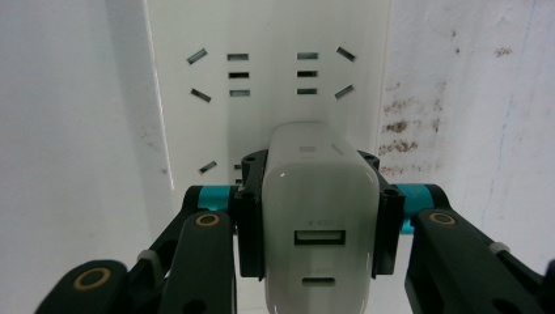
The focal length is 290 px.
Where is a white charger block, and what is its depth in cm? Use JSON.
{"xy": [321, 186], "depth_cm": 6.9}
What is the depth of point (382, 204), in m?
0.076
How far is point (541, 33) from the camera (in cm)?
13.5
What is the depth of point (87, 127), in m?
0.133
